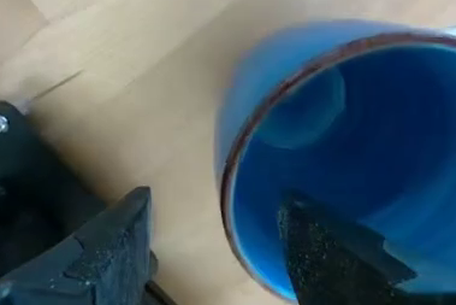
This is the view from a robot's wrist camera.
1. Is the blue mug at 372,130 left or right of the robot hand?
Right
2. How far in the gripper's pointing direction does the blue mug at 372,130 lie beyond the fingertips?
Roughly 6.6 cm
